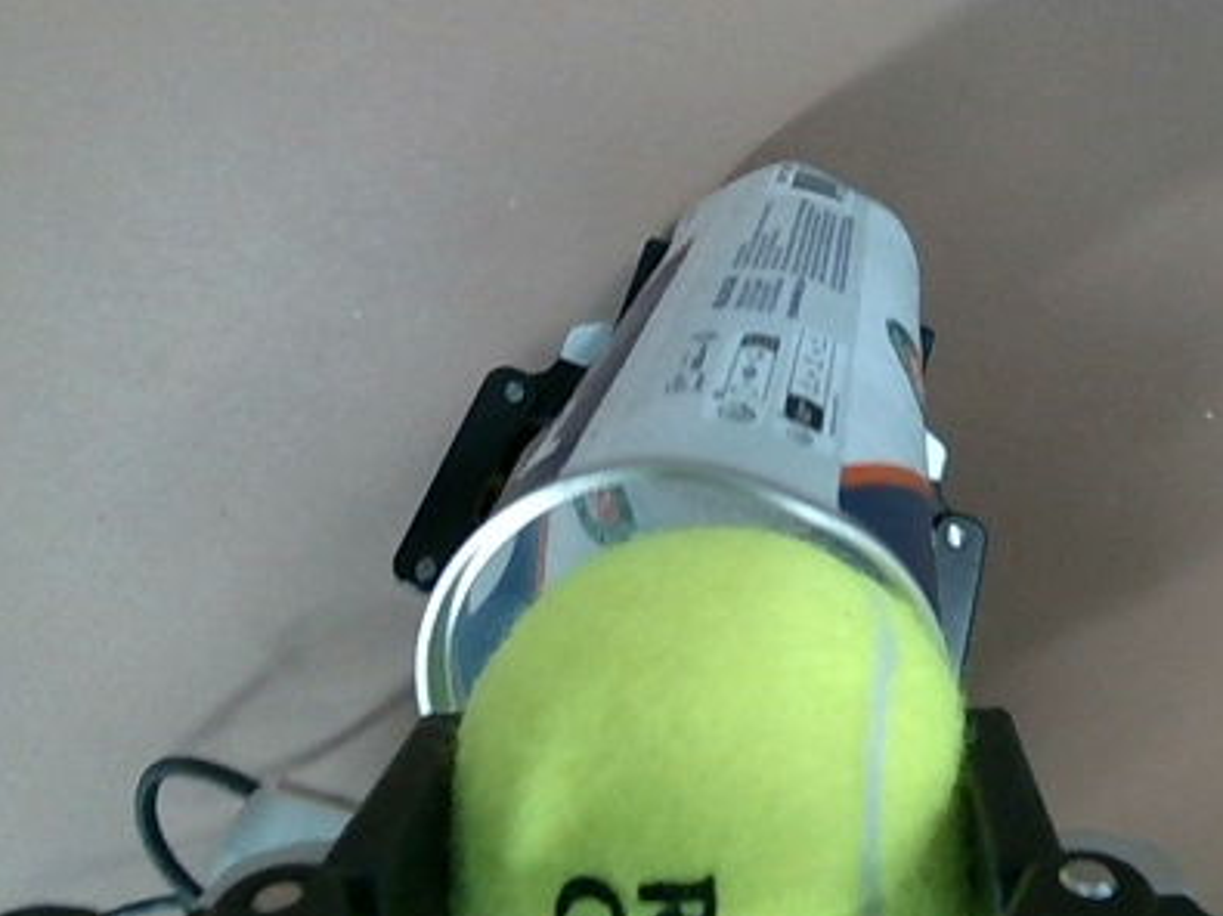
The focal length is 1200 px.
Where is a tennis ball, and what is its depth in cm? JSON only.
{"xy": [713, 734], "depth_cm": 12.1}
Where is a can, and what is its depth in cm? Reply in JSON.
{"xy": [757, 388], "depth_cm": 19.4}
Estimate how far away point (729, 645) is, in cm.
12.7
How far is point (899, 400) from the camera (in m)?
0.22
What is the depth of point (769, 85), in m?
0.34
